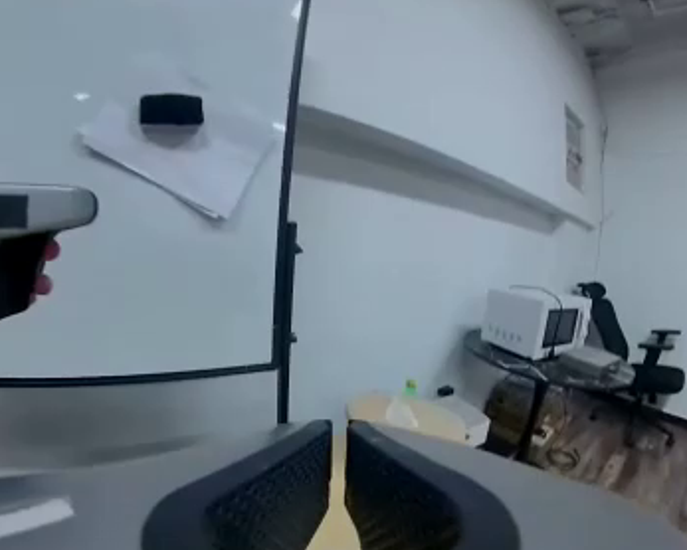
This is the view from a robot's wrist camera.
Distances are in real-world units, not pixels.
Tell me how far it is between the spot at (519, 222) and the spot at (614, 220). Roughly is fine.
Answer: Approx. 125 centimetres.
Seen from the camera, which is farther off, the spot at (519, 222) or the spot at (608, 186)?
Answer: The spot at (608, 186).
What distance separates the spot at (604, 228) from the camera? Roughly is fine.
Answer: Approx. 204 centimetres.
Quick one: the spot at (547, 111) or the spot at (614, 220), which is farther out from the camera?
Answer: The spot at (614, 220).
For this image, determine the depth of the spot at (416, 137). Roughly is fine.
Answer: Approx. 96 centimetres.
